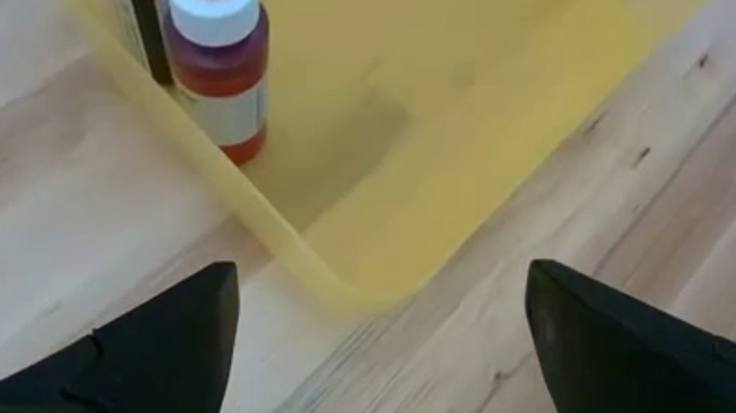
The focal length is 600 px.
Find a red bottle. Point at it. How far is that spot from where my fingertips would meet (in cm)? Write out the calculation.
Where the fingertips would meet: pixel (388, 292), depth ≈ 11.0 cm
Red bottle: pixel (215, 22), depth ≈ 17.0 cm
Forward = object depth − fingertip depth = 17.0 − 11.0 = 6.0 cm
Right of the fingertips ≈ -4.4 cm
Down from the fingertips ≈ -6.6 cm
Distance = √(forward² + right² + down²) = √(6.0² + (-4.4)² + (-6.6)²) = 9.9 cm
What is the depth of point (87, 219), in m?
0.24
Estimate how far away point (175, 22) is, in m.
0.18
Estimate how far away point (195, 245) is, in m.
0.24
